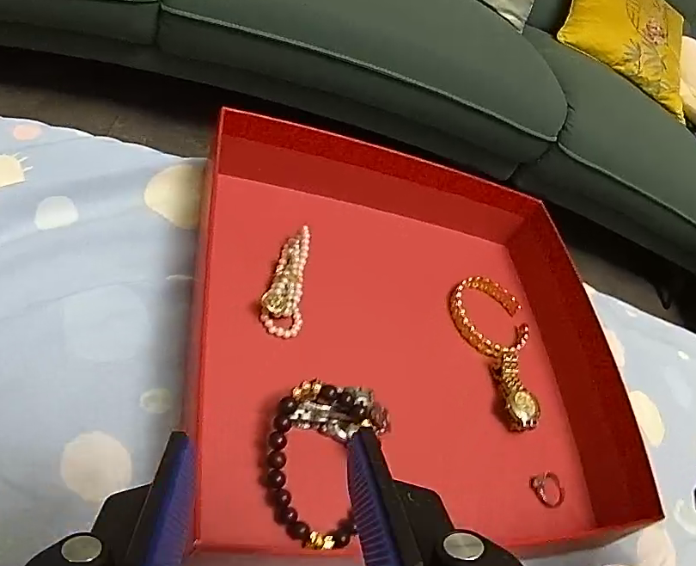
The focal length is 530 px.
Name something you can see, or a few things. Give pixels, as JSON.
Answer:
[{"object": "dark bead bracelet", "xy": [302, 478]}]

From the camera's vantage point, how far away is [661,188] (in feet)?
3.154

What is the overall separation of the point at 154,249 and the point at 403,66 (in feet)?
2.090

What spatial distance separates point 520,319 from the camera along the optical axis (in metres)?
0.358

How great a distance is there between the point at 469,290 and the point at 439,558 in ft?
0.952

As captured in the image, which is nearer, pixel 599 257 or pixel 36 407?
pixel 36 407

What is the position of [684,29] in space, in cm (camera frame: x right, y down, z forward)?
(108.2, -79.5, 128.9)

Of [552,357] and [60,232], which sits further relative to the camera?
[552,357]

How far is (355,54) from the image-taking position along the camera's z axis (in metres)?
0.765

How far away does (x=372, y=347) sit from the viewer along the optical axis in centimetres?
28.8

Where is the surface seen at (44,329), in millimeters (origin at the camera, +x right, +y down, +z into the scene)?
(-137, 20, 213)

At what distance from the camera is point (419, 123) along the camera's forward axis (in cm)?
89.3

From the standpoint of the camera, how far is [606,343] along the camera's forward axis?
0.300m

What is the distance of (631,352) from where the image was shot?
400 millimetres

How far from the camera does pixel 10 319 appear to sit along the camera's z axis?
207mm

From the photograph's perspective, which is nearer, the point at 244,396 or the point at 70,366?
the point at 70,366

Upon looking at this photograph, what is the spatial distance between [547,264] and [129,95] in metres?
0.951

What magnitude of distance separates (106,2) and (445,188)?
2.063 ft
